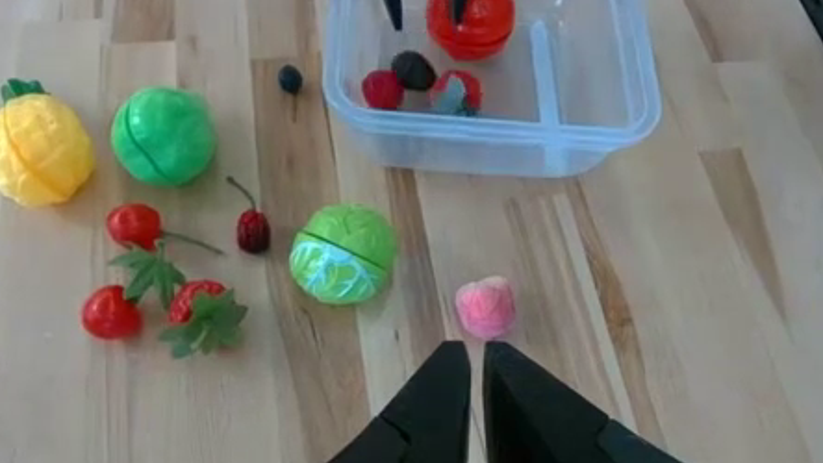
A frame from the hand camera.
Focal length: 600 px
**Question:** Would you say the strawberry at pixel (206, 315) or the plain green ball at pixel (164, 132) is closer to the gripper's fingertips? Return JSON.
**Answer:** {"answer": "strawberry"}

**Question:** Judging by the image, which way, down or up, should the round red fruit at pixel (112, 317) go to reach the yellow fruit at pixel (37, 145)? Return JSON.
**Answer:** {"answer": "up"}

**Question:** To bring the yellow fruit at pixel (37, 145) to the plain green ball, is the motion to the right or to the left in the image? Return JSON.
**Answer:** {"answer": "right"}

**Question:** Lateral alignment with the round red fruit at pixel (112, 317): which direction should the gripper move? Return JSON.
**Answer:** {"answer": "left"}

